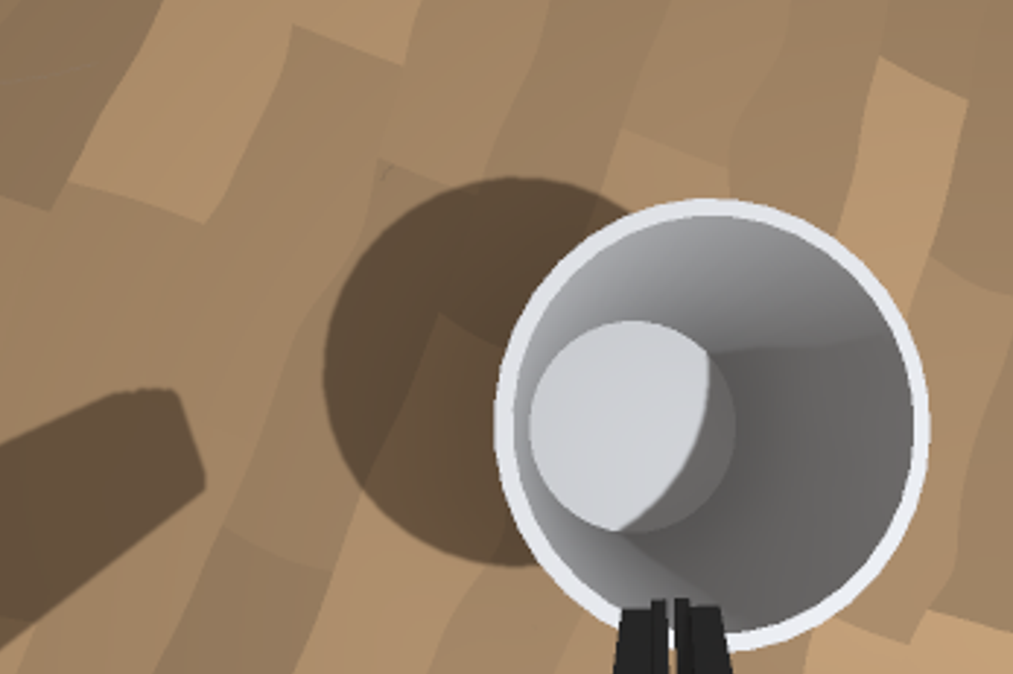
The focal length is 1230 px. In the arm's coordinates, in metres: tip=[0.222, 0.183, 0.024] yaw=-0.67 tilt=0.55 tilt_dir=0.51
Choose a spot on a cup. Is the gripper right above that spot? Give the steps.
Cup: pixel (713, 418)
Spot straight below the gripper: (554, 575)
Error right in the picture ≈ 0.048 m
Error up in the picture ≈ 0.025 m
Picture right, in the arm's axes = (cos(yaw), sin(yaw)) = (cos(-0.67), sin(-0.67)) = (0.784, -0.621)
Picture up, in the arm's axes = (-sin(yaw), cos(yaw)) = (0.621, 0.784)
Move = error right × picture right + error up × picture up = 0.048 × (0.784, -0.621) + 0.025 × (0.621, 0.784) = (0.053, -0.010) m
Target = tip + move = (0.222, 0.183) + (0.053, -0.010) = (0.275, 0.173) m
Length of the move = √(0.053² + (-0.010)²) = 0.054 m
Lined up (within 0.02 m)? 0.054 ≥ 0.02, so no
